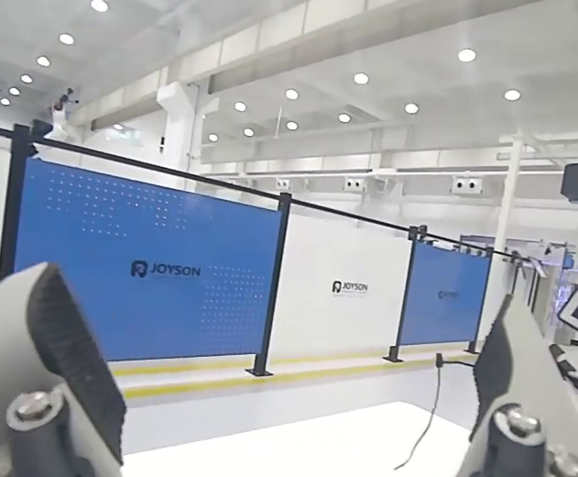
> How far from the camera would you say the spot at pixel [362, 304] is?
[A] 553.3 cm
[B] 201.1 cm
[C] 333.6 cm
C
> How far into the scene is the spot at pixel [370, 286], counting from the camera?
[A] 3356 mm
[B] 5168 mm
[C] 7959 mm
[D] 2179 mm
A
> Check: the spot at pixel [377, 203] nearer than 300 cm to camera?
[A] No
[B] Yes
A
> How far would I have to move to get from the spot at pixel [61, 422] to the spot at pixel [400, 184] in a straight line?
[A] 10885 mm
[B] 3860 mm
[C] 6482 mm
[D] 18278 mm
C
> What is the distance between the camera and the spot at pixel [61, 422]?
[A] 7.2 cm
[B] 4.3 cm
A
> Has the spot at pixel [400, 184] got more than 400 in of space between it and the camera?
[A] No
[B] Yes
A
